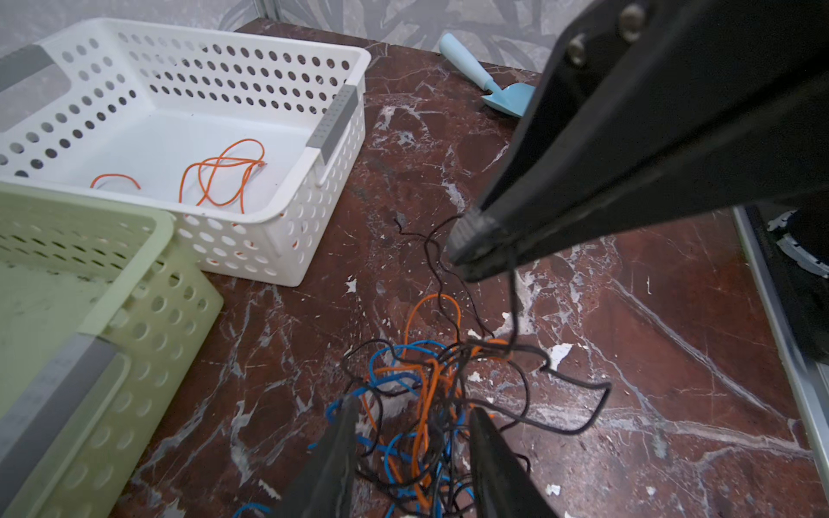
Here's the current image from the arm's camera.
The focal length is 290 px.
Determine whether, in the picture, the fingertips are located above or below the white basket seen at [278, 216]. below
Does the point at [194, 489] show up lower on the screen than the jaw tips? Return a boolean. true
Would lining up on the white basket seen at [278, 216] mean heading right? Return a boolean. false
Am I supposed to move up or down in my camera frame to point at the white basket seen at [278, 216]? up
